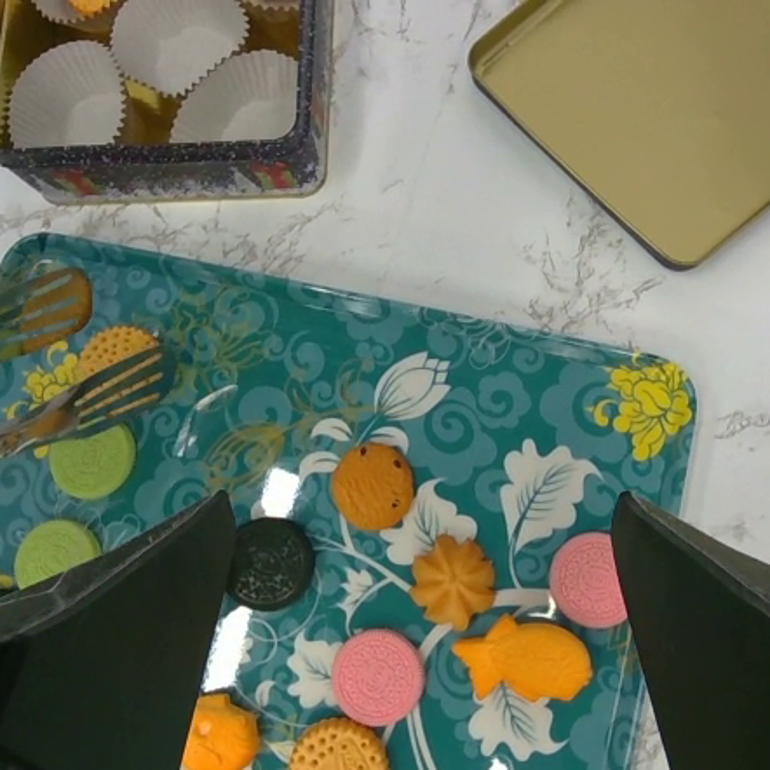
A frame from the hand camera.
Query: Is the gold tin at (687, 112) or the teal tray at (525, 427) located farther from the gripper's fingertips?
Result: gold tin
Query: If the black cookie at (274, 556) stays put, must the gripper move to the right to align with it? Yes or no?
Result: no
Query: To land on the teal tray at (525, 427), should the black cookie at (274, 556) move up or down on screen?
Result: up
